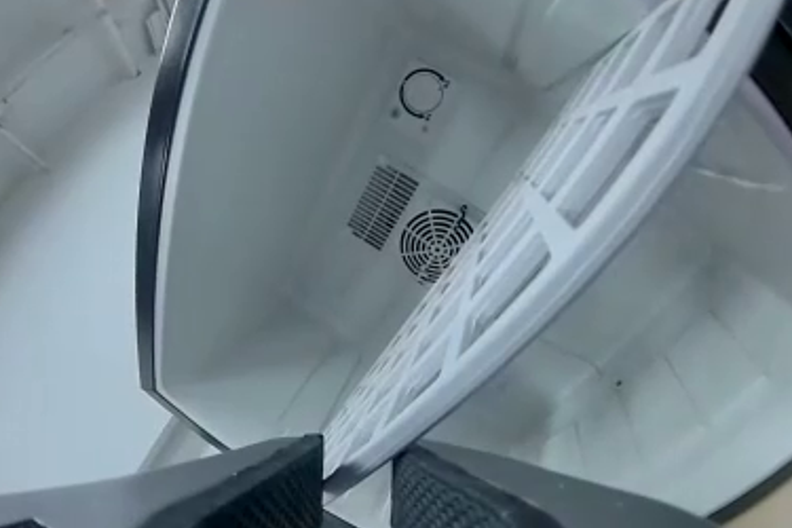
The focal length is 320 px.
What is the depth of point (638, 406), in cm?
24.6
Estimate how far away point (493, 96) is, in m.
0.251
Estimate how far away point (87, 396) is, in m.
1.022
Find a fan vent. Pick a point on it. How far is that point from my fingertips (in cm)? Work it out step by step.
Where the fingertips would meet: pixel (346, 427), depth ≈ 10.7 cm
Fan vent: pixel (434, 241), depth ≈ 32.5 cm
Ahead = object depth − fingertip depth = 32.5 − 10.7 = 21.8 cm
Right of the fingertips ≈ 7.7 cm
Down from the fingertips ≈ -9.1 cm
Distance = √(ahead² + right² + down²) = √(21.8² + 7.7² + (-9.1)²) = 24.8 cm
